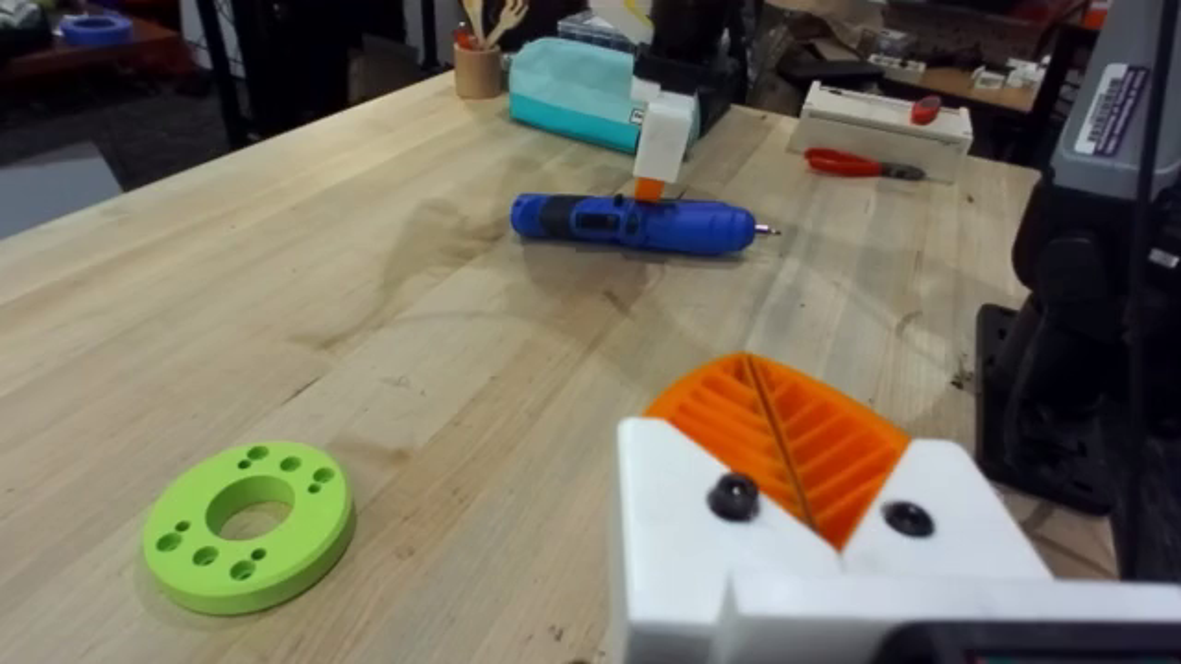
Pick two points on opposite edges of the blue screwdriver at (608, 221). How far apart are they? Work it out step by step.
Real span ≈ 23.6 cm
Edge pixels: (511, 216), (778, 232)
Span in the image = √((778 − 511)² + (232 − 216)²) = 267 px
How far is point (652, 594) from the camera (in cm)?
7.7
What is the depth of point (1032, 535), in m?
0.360
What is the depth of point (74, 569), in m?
0.300
